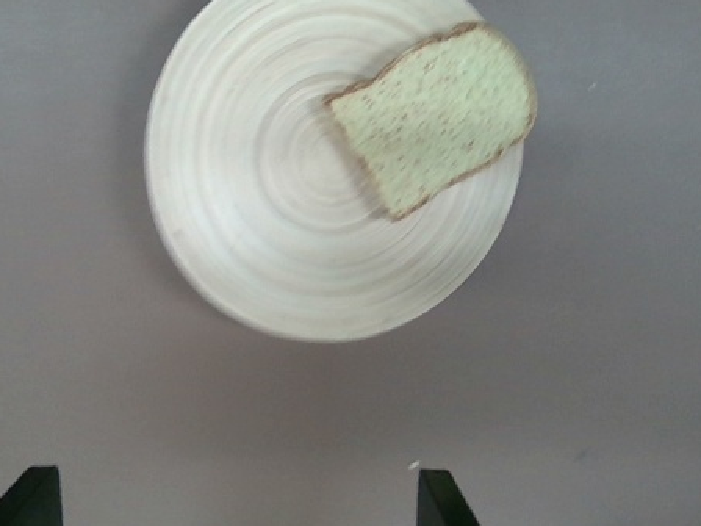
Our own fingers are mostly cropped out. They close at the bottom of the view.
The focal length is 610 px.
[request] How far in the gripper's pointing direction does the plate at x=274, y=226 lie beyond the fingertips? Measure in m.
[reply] 0.357 m
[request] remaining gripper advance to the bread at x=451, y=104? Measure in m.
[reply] 0.321 m
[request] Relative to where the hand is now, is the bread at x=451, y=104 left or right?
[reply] right
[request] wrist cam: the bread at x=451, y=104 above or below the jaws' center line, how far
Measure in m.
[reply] 0.168 m up
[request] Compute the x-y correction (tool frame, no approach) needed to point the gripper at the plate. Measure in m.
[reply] 0.007 m right, then 0.073 m up
